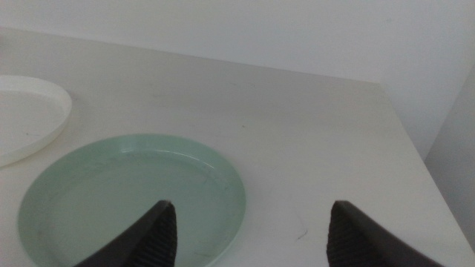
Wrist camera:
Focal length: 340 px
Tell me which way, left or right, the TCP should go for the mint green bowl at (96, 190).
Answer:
Left
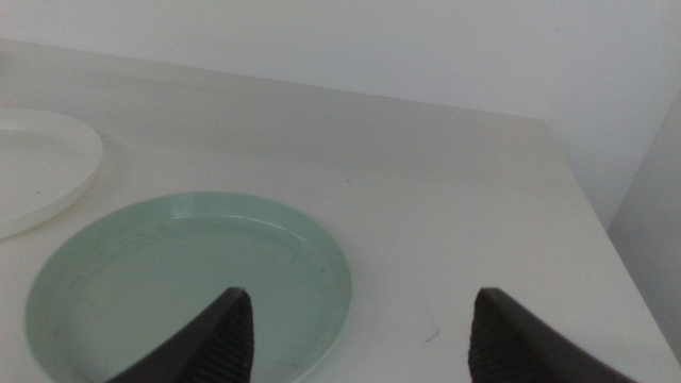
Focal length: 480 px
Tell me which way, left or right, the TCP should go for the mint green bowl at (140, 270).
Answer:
Left
